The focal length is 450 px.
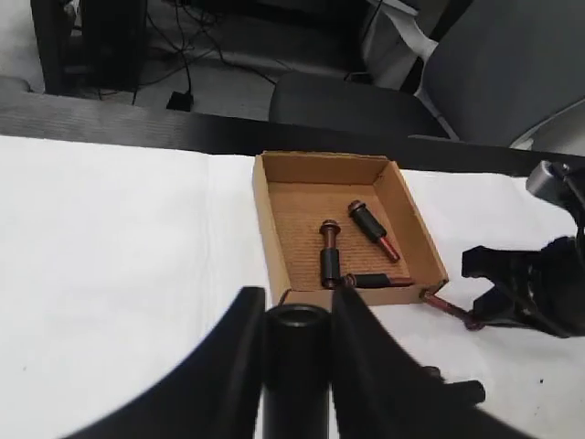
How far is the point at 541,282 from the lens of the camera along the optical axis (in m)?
0.325

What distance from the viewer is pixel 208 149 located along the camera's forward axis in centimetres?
48.9

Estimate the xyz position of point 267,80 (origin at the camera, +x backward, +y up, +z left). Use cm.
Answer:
(-182.7, 48.5, 10.6)

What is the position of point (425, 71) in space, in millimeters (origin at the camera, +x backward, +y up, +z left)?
(-1214, 343, -353)

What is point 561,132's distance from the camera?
98.1 cm

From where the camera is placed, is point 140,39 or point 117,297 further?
point 140,39

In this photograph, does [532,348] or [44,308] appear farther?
[532,348]

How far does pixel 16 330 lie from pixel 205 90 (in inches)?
57.44

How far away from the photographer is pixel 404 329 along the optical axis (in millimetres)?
402

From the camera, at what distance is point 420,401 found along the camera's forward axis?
0.226 feet

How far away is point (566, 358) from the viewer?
426 millimetres

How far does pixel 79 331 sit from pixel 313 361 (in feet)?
0.939

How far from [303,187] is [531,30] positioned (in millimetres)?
728

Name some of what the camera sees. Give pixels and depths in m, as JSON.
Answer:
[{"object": "cardboard box", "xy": [274, 229], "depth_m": 0.384}, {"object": "black sleeve", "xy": [296, 344], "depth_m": 0.102}]

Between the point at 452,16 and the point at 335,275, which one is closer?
the point at 335,275

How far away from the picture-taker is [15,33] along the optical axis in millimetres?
1563

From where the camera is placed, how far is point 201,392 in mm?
70
